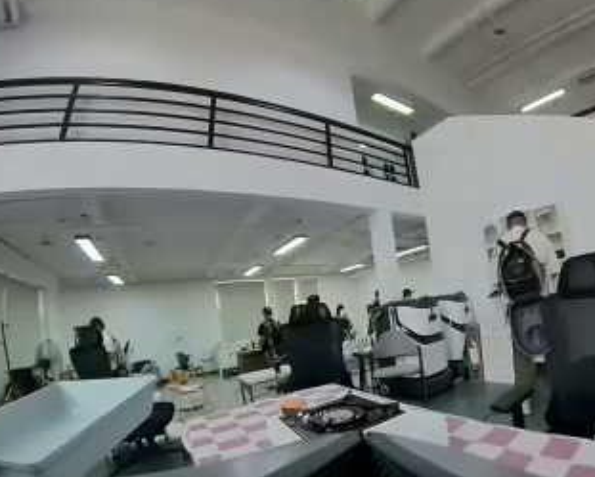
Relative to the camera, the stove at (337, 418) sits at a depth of fifty-four centimetres.
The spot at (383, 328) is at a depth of two hundred ninety-nine centimetres.
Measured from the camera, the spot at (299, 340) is two hundred twenty-three centimetres away.
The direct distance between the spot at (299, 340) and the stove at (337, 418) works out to one hundred seventy-five centimetres.
